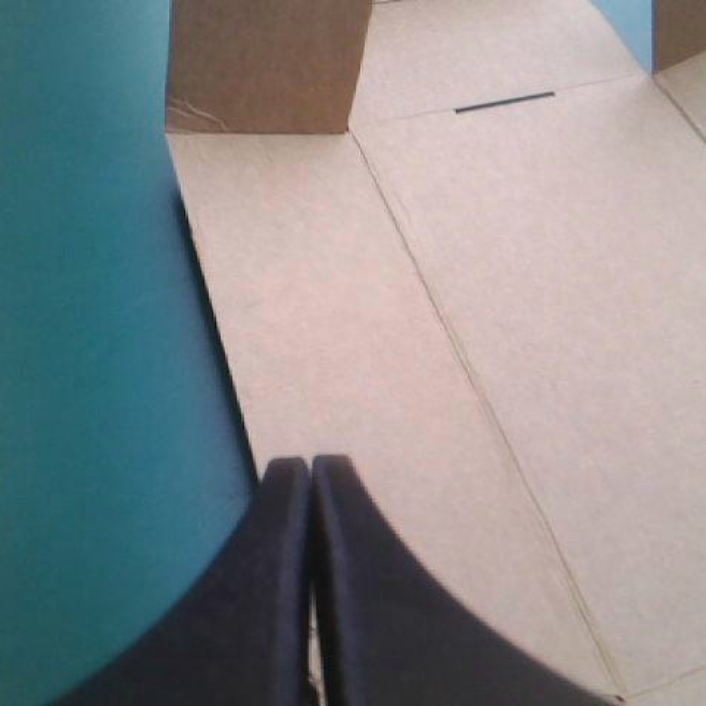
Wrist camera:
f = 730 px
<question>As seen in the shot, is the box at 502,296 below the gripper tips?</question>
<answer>No.</answer>
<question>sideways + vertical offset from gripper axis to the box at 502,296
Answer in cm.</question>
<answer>It's 8.0 cm to the right and 2.4 cm down in the gripper's frame.</answer>
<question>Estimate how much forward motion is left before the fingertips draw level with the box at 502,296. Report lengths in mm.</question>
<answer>Around 175 mm forward.</answer>
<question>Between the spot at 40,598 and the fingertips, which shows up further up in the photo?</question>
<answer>The fingertips are further up in the photo.</answer>
